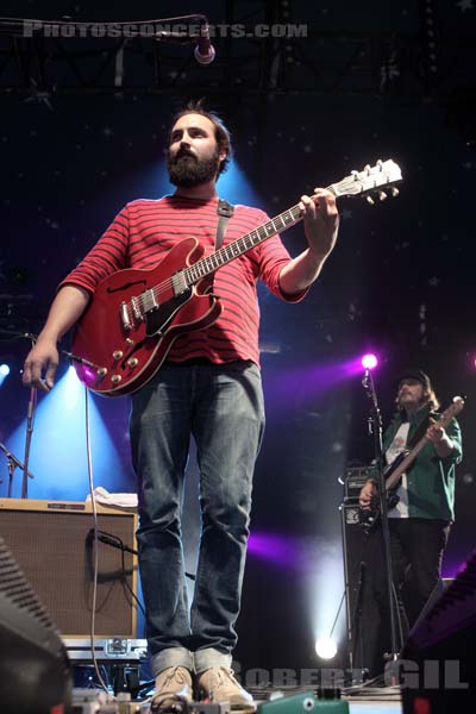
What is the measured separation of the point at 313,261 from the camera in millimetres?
2740

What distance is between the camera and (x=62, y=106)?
8.64 meters

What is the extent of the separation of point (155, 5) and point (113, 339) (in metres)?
6.03

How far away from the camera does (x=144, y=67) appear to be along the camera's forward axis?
8.36m

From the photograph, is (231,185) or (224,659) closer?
(224,659)

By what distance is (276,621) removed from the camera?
9.01 meters

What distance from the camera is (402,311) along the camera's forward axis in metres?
9.54

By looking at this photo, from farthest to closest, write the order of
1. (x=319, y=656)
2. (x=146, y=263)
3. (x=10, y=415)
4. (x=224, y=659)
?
(x=10, y=415) > (x=319, y=656) > (x=146, y=263) > (x=224, y=659)

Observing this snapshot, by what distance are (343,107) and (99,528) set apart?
569 cm

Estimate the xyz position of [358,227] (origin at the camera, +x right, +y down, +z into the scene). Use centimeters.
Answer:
(143, -153, 957)

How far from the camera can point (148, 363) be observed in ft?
8.96

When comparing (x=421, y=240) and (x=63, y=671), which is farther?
(x=421, y=240)

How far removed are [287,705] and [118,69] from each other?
6866 millimetres

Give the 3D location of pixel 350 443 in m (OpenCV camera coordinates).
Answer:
(1.32, 1.02, 9.52)

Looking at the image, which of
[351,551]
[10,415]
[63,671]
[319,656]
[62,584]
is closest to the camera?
[63,671]

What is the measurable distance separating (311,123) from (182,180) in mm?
6087

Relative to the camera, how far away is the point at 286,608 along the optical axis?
904 centimetres

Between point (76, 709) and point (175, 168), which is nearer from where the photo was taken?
point (76, 709)

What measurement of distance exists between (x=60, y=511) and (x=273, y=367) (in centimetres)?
560

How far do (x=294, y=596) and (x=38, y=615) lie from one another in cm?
816

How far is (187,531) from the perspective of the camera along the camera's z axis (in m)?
7.11

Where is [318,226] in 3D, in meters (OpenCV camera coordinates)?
(0.27, -0.43, 2.69)

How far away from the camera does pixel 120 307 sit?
2.90 m
